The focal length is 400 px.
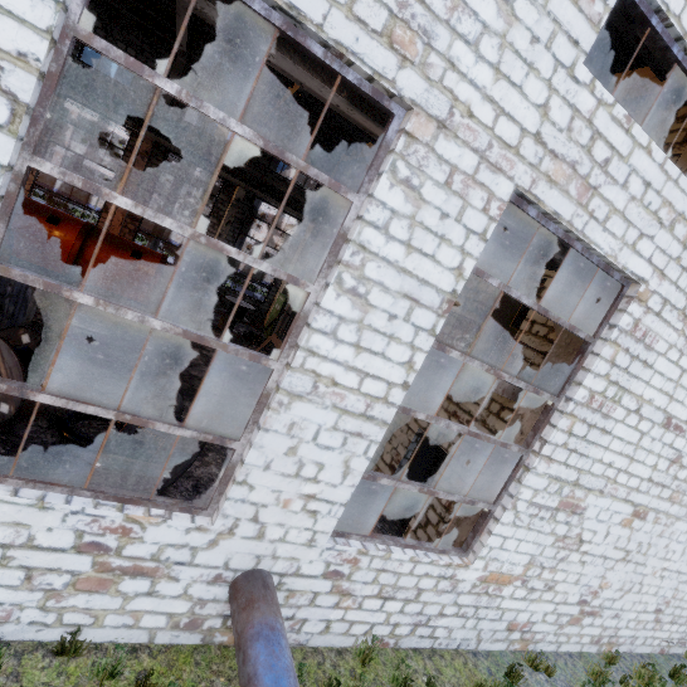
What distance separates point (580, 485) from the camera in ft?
23.8

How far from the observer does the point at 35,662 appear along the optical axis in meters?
4.26

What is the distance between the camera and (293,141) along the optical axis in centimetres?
2058

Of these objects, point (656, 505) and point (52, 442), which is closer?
point (52, 442)

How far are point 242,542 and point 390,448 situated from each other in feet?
20.7

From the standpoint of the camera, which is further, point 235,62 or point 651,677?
point 235,62

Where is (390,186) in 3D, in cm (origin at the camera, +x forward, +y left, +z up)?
(422, -49, 165)

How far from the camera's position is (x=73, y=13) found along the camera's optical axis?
2.96 m

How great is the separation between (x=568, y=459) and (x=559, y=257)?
131 inches

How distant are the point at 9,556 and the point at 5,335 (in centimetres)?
424

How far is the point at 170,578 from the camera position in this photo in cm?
480

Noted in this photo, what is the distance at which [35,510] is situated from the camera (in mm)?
3954

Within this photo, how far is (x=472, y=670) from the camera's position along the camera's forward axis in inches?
287

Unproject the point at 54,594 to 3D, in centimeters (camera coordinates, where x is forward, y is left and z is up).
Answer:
(432, 316, -273)

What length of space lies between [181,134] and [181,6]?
609 centimetres

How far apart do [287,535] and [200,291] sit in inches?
601

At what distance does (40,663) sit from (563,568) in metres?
8.30

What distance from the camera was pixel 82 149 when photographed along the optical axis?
107ft

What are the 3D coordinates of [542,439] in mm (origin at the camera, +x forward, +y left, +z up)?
(6613, -3160, -1523)

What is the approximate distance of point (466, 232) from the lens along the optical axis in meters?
4.74

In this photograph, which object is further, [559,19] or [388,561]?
[388,561]

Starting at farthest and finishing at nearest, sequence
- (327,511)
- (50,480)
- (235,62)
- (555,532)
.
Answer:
(235,62)
(555,532)
(327,511)
(50,480)

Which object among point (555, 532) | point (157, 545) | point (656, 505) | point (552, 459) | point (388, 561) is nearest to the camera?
point (157, 545)
